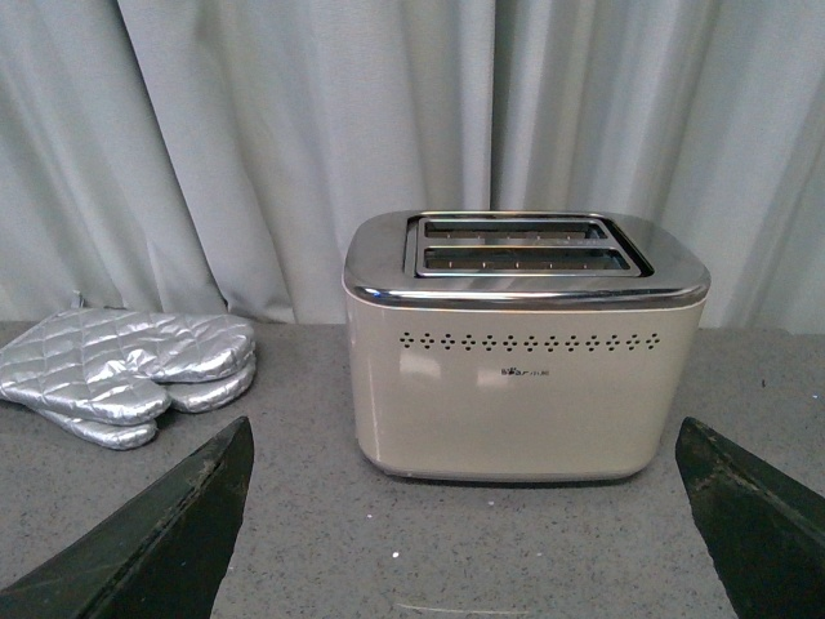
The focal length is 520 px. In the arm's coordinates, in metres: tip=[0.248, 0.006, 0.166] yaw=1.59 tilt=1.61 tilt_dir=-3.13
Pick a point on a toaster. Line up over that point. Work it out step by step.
Toaster: at (520, 341)
Where the gripper would land: below the image
Error right in the image ≈ 0.057 m
Error up in the image ≈ 0.205 m
Image right, in the arm's axes = (cos(yaw), sin(yaw)) = (cos(1.59), sin(1.59)) = (-0.019, 1.000)
Image up, in the arm's axes = (-sin(yaw), cos(yaw)) = (-1.000, -0.019)
Move = error right × image right + error up × image up = 0.057 × (-0.019, 1.000) + 0.205 × (-1.000, -0.019) = (-0.206, 0.053) m
New position = tip + move = (0.248, 0.006) + (-0.206, 0.053) = (0.042, 0.059) m
Length of the move = √((-0.206)² + 0.053²) = 0.213 m
Lined up before moving (within 0.02 m)? 0.213 ≥ 0.02, so no
